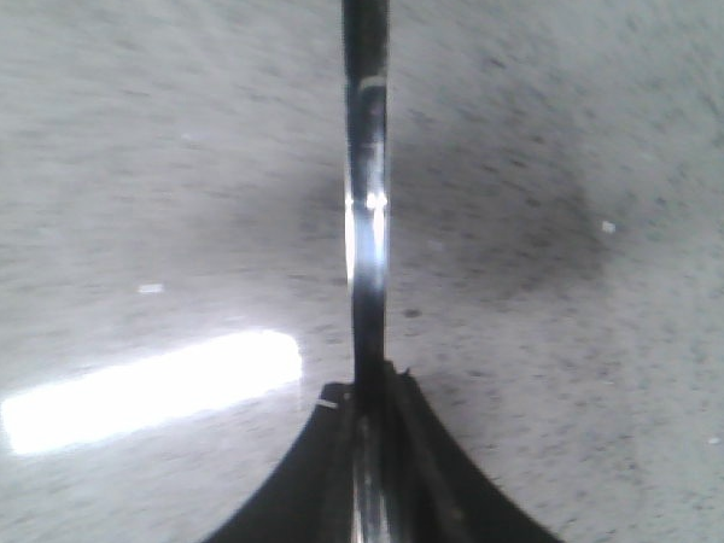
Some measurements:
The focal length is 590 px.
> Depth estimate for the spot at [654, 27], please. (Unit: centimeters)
19.8
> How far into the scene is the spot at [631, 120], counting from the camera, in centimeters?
20.2
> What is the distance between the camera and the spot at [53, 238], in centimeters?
19.4
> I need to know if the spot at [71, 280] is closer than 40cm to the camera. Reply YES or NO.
YES
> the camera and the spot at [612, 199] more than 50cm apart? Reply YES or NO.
NO
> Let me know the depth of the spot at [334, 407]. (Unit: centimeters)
10.0
